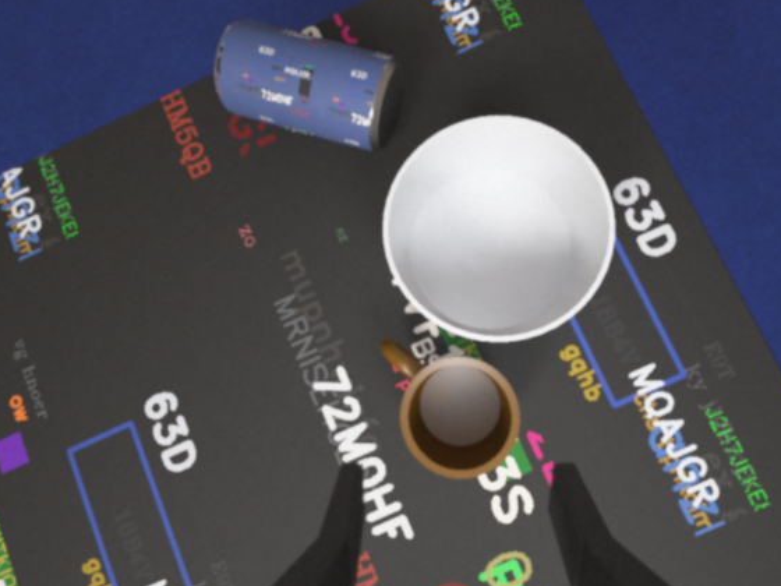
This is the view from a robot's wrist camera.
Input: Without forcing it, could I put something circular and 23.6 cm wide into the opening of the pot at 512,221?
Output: no
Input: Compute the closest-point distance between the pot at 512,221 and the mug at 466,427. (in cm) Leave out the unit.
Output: 1.2
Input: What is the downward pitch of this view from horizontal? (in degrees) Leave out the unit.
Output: 81
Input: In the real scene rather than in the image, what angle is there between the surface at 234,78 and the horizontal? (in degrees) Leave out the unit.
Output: 36
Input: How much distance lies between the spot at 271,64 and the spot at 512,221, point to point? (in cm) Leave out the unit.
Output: 19.9
